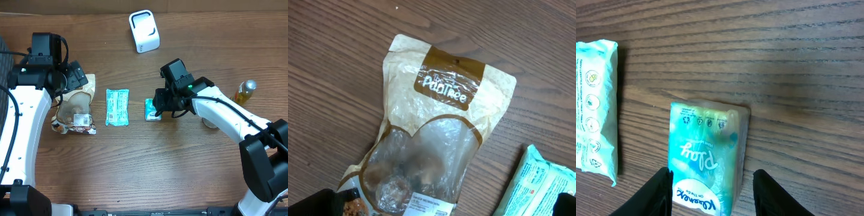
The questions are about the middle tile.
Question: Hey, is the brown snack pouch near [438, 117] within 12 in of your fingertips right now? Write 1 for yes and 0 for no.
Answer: 1

